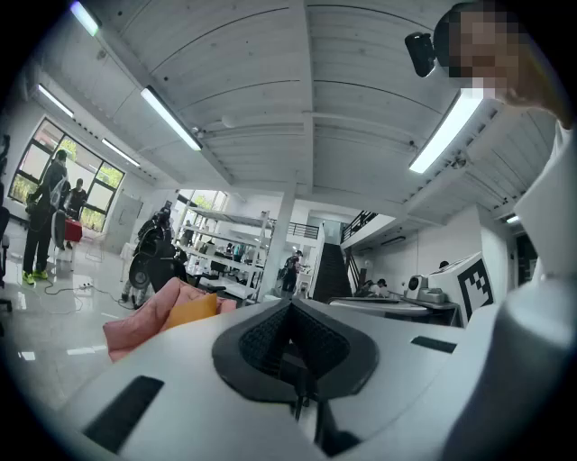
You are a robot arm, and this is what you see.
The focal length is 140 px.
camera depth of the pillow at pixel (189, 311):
2.5 feet
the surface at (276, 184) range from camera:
9.5 feet
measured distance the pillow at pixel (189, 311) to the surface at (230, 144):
7.9 feet
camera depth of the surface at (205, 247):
7.7 feet
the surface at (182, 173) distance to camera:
10.2 feet
